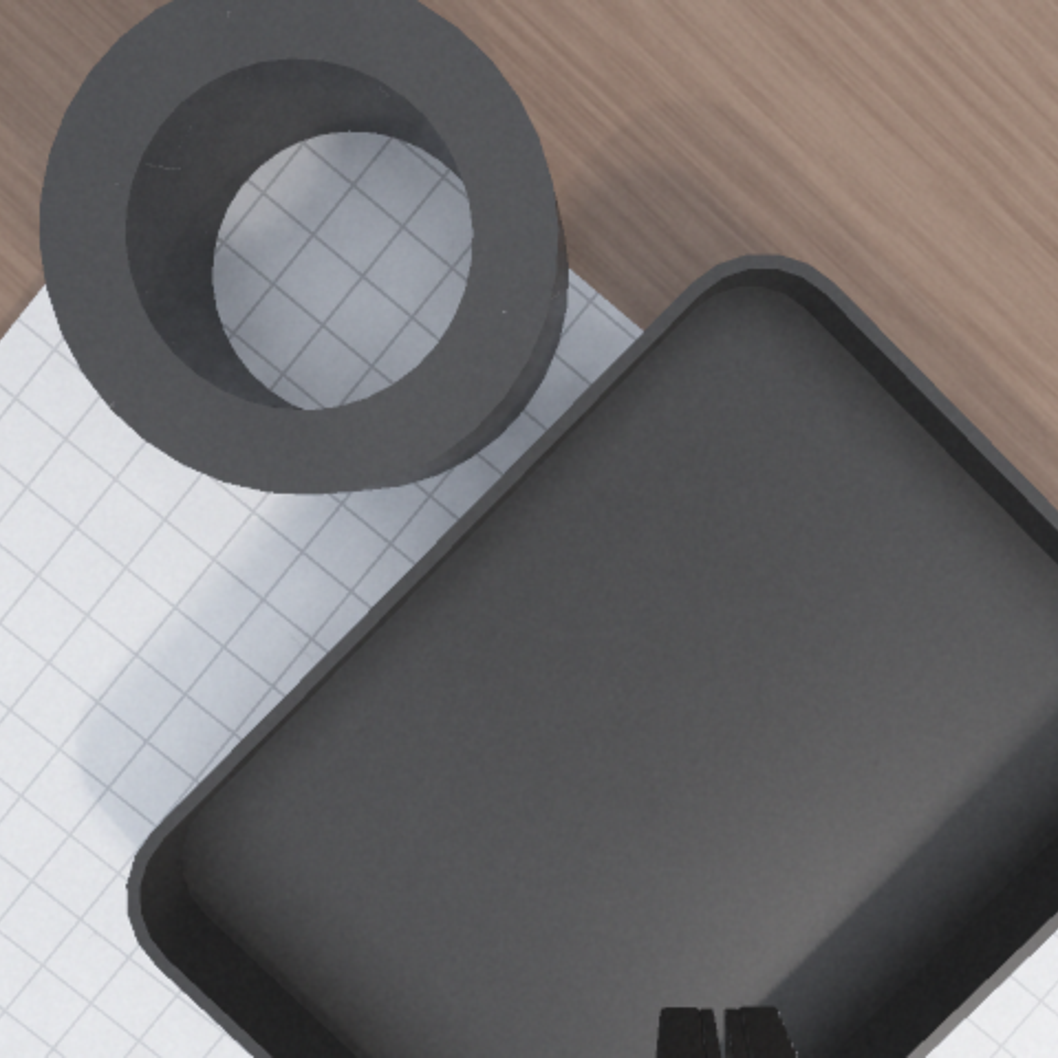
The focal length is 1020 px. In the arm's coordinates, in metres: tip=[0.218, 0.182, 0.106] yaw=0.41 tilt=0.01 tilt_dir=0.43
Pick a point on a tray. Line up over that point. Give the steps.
Tray: pixel (695, 728)
Going straight down, the gripper lands at: (670, 769)
Gap right in the picture ≈ 0.007 m
Gap up in the picture ≈ 0.011 m
Picture right, in the arm's axes = (cos(yaw), sin(yaw)) = (cos(0.41), sin(0.41)) = (0.917, 0.399)
Picture up, in the arm's axes = (-sin(yaw), cos(yaw)) = (-0.399, 0.917)
Move = gap right × picture right + gap up × picture up = 0.007 × (0.917, 0.399) + 0.011 × (-0.399, 0.917) = (0.002, 0.013) m
Target = tip + move = (0.218, 0.182) + (0.002, 0.013) = (0.220, 0.195) m
Length of the move = √(0.002² + 0.013²) = 0.013 m
Lined up already (within 0.02 m)? 0.013 < 0.02, so yes
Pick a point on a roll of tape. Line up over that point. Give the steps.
Roll of tape: pixel (177, 188)
Going straight down, the gripper lands at: (670, 769)
Gap right in the picture ≈ -0.117 m
Gap up in the picture ≈ 0.150 m
Picture right, in the arm's axes = (cos(yaw), sin(yaw)) = (cos(0.41), sin(0.41)) = (0.917, 0.399)
Picture up, in the arm's axes = (-sin(yaw), cos(yaw)) = (-0.399, 0.917)
Move = gap right × picture right + gap up × picture up = -0.117 × (0.917, 0.399) + 0.150 × (-0.399, 0.917) = (-0.167, 0.091) m
Target = tip + move = (0.218, 0.182) + (-0.167, 0.091) = (0.051, 0.273) m
Length of the move = √((-0.167)² + 0.091²) = 0.190 m
Lined up already (within 0.02 m)? 0.190 ≥ 0.02, so no
